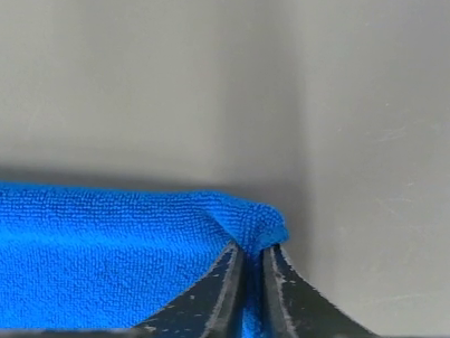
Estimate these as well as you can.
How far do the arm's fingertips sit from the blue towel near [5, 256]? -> 8.6 cm.
